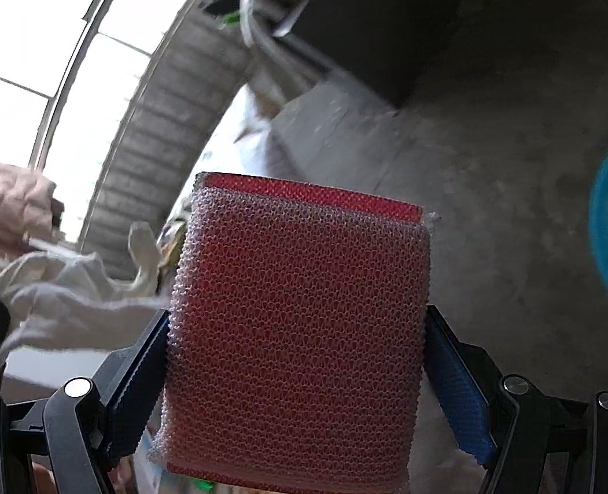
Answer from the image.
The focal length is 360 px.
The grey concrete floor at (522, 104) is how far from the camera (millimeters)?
I'd say 638 millimeters.

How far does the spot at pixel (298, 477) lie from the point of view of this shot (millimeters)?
The spot at pixel (298, 477) sits about 98 millimeters away.

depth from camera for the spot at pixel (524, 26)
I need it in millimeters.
Depth: 643 millimeters.

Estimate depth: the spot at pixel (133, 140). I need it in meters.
The spot at pixel (133, 140) sits about 2.017 meters away.

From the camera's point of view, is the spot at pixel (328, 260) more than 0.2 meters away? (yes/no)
no

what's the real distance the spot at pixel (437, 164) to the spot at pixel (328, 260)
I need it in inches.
Just about 30.7 inches.

